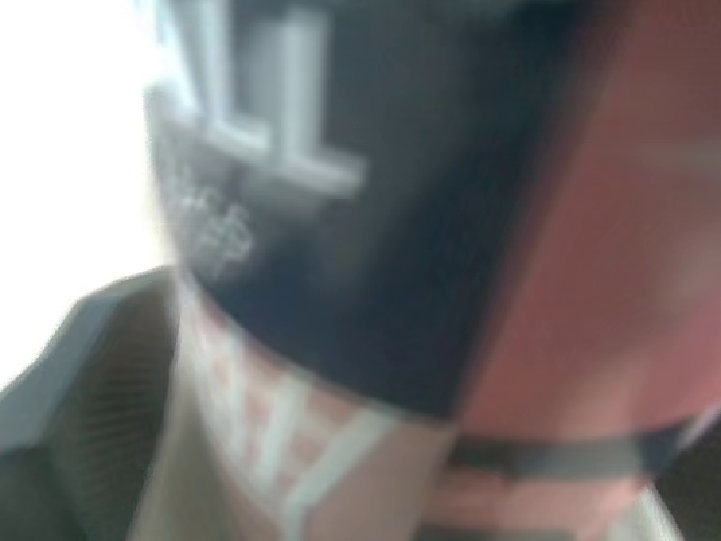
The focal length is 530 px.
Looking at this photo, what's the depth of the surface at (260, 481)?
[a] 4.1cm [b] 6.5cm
b

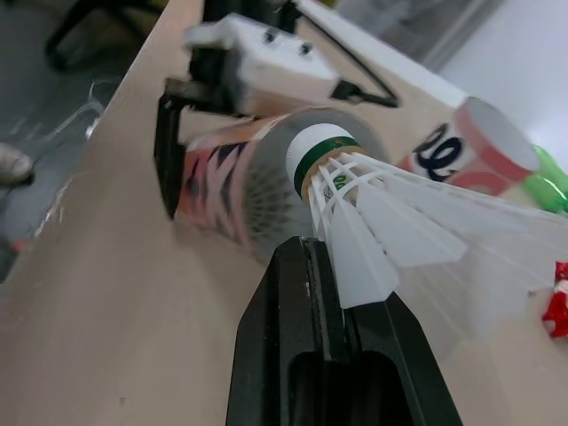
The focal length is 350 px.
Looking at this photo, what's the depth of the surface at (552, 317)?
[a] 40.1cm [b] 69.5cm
a

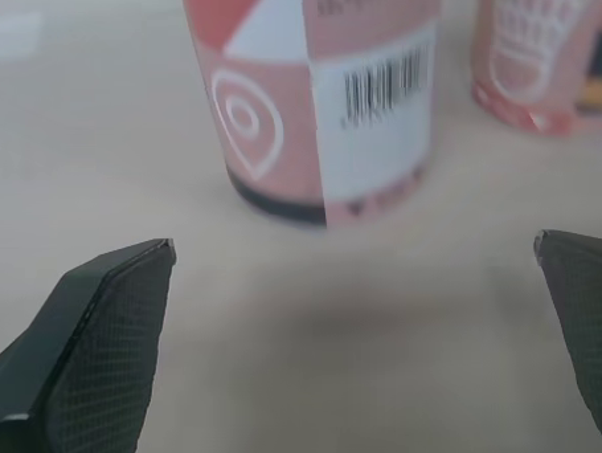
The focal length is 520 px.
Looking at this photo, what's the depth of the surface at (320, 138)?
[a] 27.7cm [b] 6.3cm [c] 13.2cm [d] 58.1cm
c

